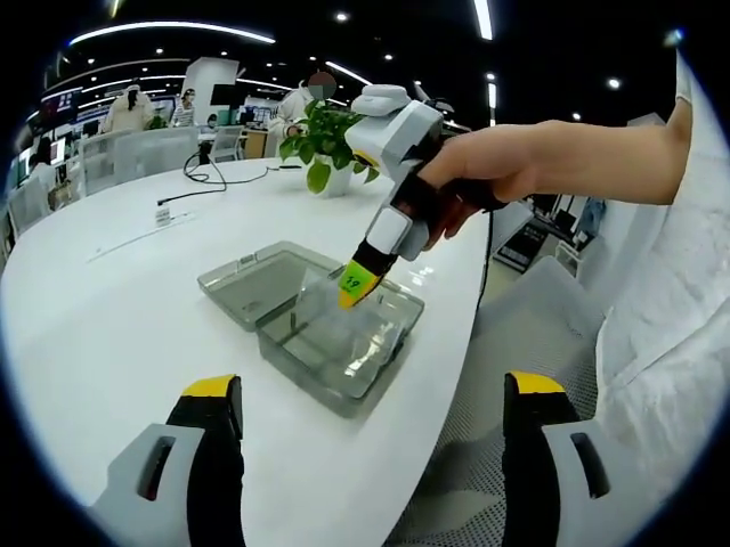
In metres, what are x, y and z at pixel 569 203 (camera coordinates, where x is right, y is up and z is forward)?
(3.822, 1.324, 3.292)

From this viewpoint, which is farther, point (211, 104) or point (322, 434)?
point (211, 104)

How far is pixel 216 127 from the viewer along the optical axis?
2.57m

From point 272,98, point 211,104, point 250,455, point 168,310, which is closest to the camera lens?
point 250,455

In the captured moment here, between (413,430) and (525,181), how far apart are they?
237 millimetres

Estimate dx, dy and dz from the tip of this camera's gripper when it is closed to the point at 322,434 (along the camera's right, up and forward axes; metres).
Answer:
(-0.045, -0.080, 0.053)

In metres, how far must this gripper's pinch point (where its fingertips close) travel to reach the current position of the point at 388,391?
0.13

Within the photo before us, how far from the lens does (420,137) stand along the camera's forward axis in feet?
0.52

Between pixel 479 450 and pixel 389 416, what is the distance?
96 millimetres

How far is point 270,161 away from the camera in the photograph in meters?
1.09

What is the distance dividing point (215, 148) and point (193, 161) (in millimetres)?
1855

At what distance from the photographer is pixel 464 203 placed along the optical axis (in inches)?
8.20

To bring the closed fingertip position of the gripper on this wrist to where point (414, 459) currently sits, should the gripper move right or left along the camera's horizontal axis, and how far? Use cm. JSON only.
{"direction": "right", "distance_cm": 3.6}

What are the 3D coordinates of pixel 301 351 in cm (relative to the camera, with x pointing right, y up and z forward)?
(-7.3, -8.4, 23.7)

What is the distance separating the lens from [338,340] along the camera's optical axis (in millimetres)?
263

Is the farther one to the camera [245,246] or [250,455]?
[245,246]

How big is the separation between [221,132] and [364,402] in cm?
305.8

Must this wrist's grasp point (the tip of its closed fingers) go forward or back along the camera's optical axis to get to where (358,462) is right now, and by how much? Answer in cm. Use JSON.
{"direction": "forward", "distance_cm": 3.9}

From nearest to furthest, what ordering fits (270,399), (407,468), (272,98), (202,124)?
(407,468)
(270,399)
(202,124)
(272,98)

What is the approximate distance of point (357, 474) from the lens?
0.471 ft

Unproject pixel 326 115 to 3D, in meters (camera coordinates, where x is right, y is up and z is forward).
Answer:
(-0.131, 0.472, 0.605)

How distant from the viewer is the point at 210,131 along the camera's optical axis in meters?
2.62

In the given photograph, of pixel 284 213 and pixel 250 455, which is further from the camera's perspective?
pixel 284 213

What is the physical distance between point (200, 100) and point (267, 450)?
4.58m

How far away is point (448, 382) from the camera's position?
0.817ft

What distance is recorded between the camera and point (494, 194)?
17.5 cm

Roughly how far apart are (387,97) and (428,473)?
1.084 ft
